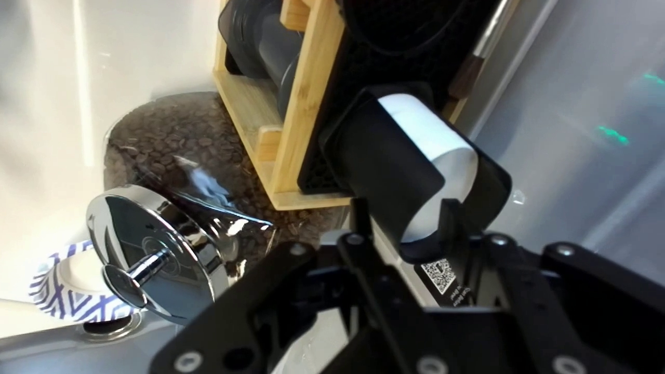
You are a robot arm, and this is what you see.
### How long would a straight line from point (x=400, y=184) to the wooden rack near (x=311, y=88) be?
About 7.5 centimeters.

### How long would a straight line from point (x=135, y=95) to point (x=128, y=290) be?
About 18.7 centimeters.

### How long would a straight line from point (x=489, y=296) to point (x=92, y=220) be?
About 30.0 centimeters.

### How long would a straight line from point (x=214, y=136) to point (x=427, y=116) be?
About 18.5 centimeters.

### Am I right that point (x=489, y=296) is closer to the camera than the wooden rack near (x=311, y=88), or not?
Yes.

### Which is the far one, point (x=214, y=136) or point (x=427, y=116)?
Point (x=214, y=136).

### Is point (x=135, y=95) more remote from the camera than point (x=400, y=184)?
Yes.

